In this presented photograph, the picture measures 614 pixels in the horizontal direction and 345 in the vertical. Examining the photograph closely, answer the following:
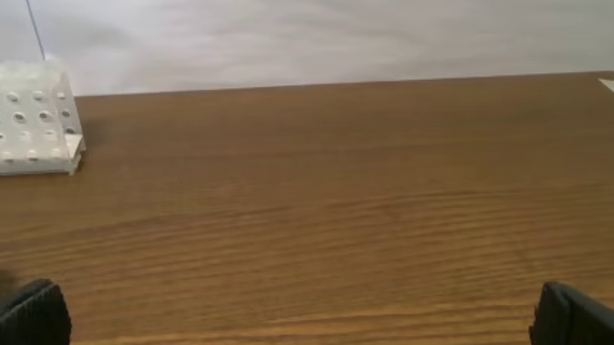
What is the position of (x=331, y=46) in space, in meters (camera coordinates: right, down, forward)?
(0.031, -0.162, 0.618)

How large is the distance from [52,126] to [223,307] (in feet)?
0.779

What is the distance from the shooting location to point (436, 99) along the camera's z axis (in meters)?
0.610

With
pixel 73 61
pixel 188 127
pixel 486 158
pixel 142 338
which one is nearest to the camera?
pixel 142 338

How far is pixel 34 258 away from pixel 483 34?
581mm

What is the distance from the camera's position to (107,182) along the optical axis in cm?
44.6

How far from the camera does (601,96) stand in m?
0.631

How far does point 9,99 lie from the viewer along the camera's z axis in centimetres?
40.3

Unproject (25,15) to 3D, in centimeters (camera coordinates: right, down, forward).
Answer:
(-32.0, -17.9, 53.7)

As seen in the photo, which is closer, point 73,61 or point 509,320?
point 509,320

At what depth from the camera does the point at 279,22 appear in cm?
59.0

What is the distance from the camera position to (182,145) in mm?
505

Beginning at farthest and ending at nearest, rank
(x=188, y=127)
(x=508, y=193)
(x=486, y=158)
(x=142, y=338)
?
1. (x=188, y=127)
2. (x=486, y=158)
3. (x=508, y=193)
4. (x=142, y=338)

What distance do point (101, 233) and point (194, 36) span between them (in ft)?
0.963

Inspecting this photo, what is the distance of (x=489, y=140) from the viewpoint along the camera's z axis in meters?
0.527

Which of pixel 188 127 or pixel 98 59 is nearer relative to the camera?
pixel 188 127

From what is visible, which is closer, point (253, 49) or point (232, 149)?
point (232, 149)

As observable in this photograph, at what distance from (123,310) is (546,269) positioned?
306mm

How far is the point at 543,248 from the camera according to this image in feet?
1.265

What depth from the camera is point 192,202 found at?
42.3 centimetres

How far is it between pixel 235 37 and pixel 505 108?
34.3 cm

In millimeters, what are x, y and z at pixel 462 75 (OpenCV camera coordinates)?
(217, -135, 676)

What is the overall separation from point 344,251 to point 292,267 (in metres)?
0.043
